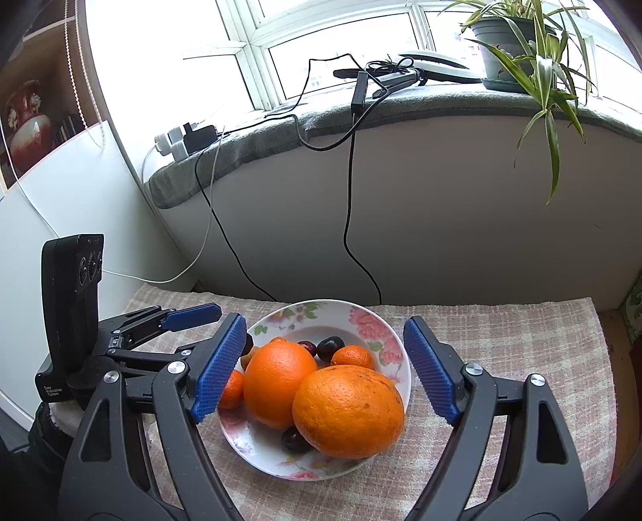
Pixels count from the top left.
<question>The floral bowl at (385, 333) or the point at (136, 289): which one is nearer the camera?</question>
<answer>floral bowl at (385, 333)</answer>
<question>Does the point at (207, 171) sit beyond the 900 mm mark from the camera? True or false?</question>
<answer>False</answer>
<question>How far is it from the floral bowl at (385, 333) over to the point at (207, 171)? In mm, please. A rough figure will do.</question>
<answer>357</answer>
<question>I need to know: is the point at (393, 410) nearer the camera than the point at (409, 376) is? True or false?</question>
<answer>True</answer>
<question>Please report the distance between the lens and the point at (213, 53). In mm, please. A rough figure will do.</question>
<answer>655</answer>
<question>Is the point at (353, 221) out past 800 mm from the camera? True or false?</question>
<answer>False</answer>
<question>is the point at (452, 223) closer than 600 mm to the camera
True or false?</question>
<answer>True</answer>
